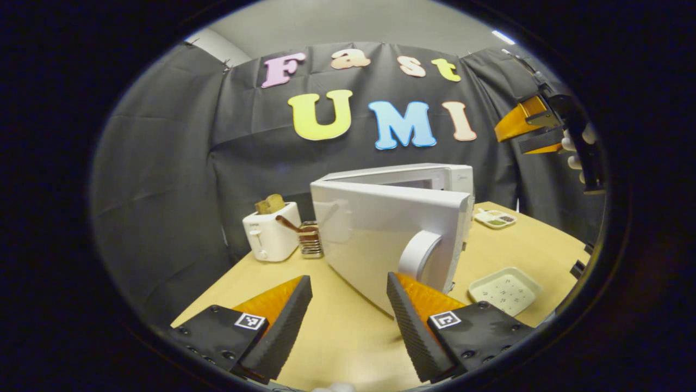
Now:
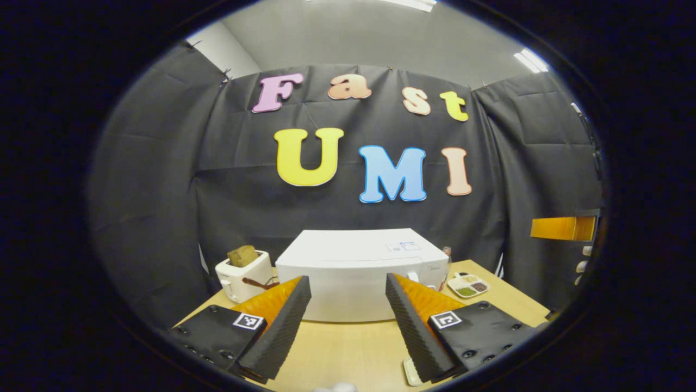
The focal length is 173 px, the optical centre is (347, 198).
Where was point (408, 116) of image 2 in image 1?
[407, 78]
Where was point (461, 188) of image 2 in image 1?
[466, 134]
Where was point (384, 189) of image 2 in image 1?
[396, 137]
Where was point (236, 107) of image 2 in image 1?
[245, 86]
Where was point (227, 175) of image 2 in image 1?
[245, 141]
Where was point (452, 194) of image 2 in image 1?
[459, 139]
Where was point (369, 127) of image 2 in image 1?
[373, 88]
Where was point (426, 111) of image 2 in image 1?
[422, 73]
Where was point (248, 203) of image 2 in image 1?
[269, 163]
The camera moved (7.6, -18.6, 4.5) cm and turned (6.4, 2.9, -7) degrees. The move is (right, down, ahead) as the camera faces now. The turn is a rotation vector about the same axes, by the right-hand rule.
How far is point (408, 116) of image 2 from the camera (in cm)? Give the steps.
Same point in image 1: (407, 78)
Lens distortion: too large to triangulate
Depth by eye ~ 88.2 cm
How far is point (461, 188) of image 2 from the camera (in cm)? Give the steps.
Same point in image 1: (466, 134)
Lens distortion: too large to triangulate
Depth by eye ~ 85.5 cm
